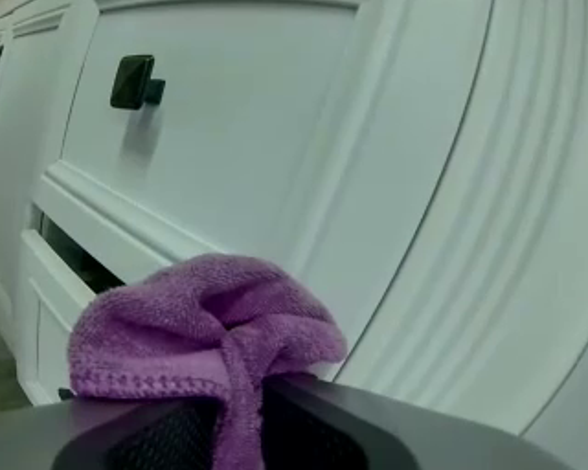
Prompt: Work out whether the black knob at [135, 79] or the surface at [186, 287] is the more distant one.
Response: black knob at [135, 79]

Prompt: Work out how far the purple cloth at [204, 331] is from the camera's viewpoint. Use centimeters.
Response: 9.1

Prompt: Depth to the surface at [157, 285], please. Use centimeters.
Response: 9.2

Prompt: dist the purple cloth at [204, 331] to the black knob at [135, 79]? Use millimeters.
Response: 129

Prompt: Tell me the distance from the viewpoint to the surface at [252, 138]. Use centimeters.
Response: 12.4

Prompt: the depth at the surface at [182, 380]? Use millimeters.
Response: 77

